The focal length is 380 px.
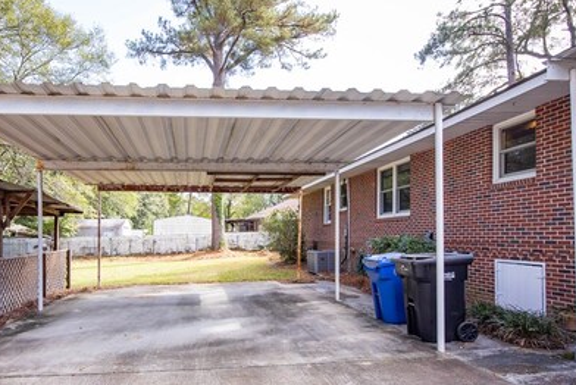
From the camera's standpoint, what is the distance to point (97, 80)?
50.6 ft

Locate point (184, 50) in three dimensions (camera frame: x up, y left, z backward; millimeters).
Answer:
(5636, 4285, -15571)

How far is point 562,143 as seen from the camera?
6.02 m

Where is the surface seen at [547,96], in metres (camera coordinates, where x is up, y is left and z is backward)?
(1.22, -3.35, -6.01)

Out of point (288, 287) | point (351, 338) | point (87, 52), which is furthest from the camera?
point (87, 52)

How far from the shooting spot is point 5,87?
11.9ft

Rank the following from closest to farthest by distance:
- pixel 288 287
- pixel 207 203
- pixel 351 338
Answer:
pixel 351 338
pixel 288 287
pixel 207 203

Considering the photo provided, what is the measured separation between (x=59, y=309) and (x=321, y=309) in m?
5.11

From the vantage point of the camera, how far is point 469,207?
7761 millimetres

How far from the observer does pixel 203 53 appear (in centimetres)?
1597

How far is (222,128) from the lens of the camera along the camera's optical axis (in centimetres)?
562

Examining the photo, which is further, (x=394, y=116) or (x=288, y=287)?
(x=288, y=287)

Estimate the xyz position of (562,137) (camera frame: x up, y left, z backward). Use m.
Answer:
(0.68, -3.57, -6.02)

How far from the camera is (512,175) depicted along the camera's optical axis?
690 cm

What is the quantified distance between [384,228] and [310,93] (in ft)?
22.1

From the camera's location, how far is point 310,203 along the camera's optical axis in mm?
16272

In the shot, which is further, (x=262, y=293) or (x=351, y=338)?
(x=262, y=293)

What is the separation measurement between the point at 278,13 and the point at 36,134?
1142cm

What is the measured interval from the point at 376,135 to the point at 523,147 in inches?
91.9

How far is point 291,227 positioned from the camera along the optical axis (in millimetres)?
15487

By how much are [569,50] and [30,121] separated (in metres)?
6.00

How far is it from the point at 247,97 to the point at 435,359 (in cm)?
359
